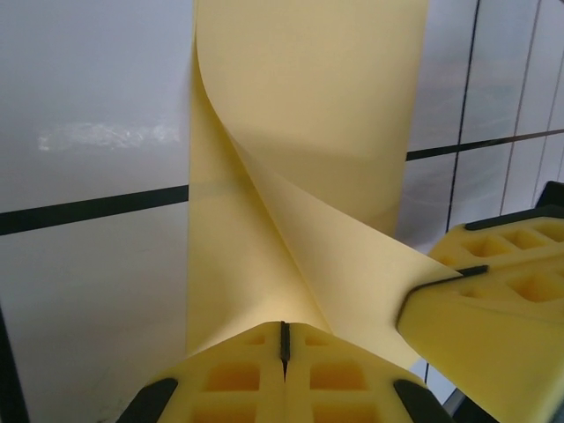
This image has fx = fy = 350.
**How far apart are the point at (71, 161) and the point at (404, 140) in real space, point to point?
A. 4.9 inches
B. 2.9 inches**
A

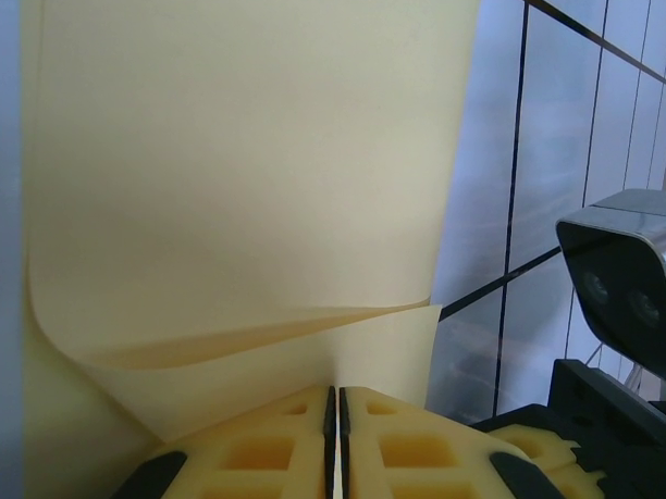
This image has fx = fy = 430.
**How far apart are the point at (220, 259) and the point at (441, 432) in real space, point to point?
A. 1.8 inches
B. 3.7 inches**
A

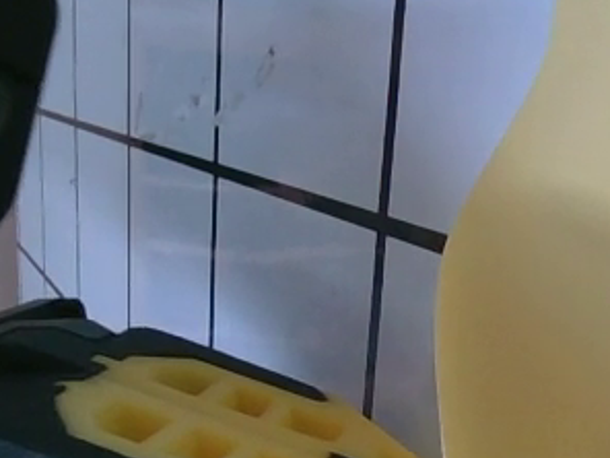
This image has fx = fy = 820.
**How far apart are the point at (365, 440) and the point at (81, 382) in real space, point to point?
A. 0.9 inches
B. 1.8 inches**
B

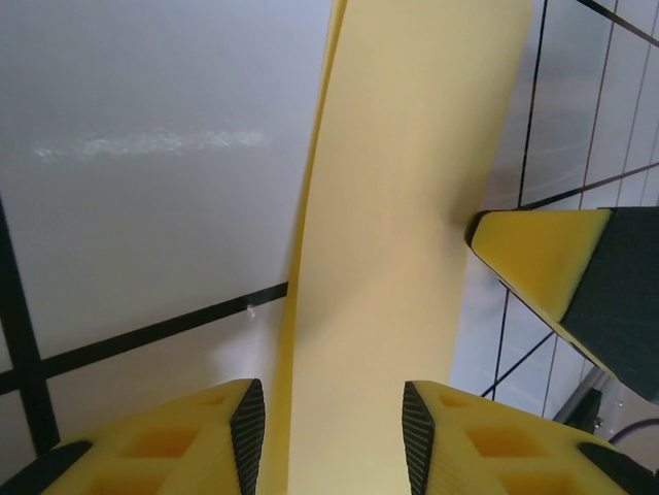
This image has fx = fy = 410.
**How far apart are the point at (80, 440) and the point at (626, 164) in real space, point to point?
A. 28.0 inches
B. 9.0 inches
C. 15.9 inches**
C

